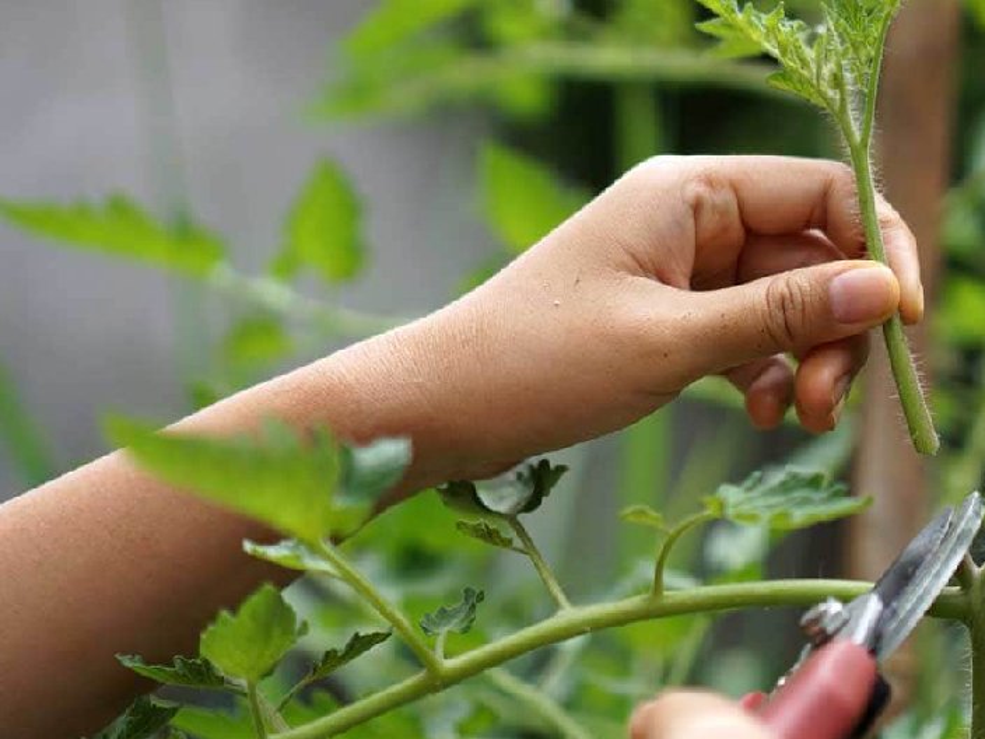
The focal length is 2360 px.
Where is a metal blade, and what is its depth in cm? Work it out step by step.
Position in the image: (922, 573)
Edges: (872, 650), (977, 493)
Size in the image = √((977 − 872)² + (650 − 493)²) = 189 px
True size ≈ 5.5 cm
Depth = focal length × true size / size in the image = 2360 × 5.5 / 189 = 68.7 cm
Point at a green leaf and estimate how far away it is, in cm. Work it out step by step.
Position in the image: (245, 472)
Edges: (108, 435), (335, 493)
Size in the image = √((335 − 108)² + (493 − 435)²) = 234 px
True size ≈ 5.6 cm
Depth = focal length × true size / size in the image = 2360 × 5.6 / 234 = 56.5 cm
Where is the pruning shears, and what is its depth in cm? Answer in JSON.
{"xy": [861, 644], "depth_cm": 66.3}
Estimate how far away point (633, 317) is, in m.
0.745
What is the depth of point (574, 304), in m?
0.753
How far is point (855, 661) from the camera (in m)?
0.654
